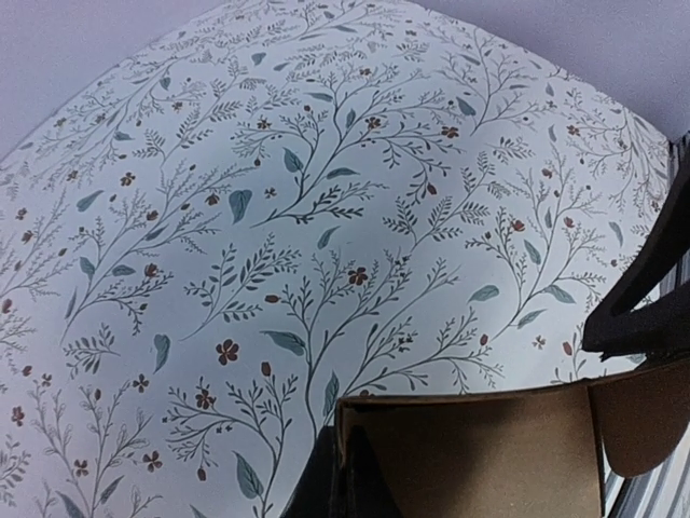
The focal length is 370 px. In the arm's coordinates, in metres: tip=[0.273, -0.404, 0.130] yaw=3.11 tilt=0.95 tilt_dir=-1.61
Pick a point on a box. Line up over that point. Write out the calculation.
Box: at (515, 453)
Going straight down, the gripper lands at: (343, 443)
Offset right in the picture ~ 0.065 m
Offset up in the picture ~ -0.010 m
Picture right, in the arm's axes = (cos(yaw), sin(yaw)) = (cos(3.11), sin(3.11)) = (-1.000, 0.032)
Picture up, in the arm's axes = (-sin(yaw), cos(yaw)) = (-0.032, -1.000)
Move = offset right * picture right + offset up * picture up = 0.065 * (-1.000, 0.032) + (-0.010) * (-0.032, -1.000) = (-0.065, 0.012) m
New position = tip + move = (0.273, -0.404) + (-0.065, 0.012) = (0.208, -0.392) m
Length of the move = sqrt((-0.065)**2 + 0.012**2) = 0.066 m
Already lined up (within 0.02 m)? 0.066 >= 0.02, so no
